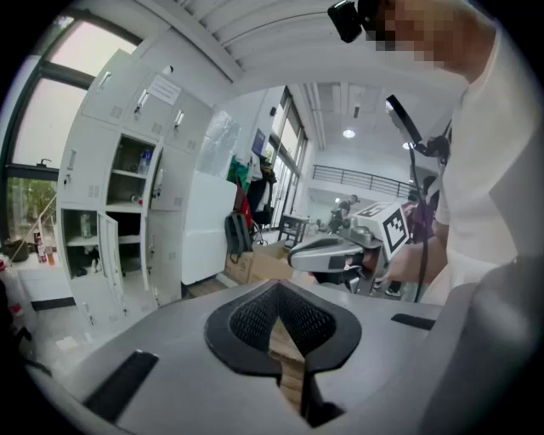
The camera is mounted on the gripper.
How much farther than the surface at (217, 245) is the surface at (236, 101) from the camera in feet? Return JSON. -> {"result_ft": 0.8}
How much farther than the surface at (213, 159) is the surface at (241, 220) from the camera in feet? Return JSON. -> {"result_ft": 0.9}
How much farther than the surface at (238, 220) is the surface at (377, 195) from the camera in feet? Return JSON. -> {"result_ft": 12.0}
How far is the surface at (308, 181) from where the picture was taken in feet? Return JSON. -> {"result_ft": 20.4}
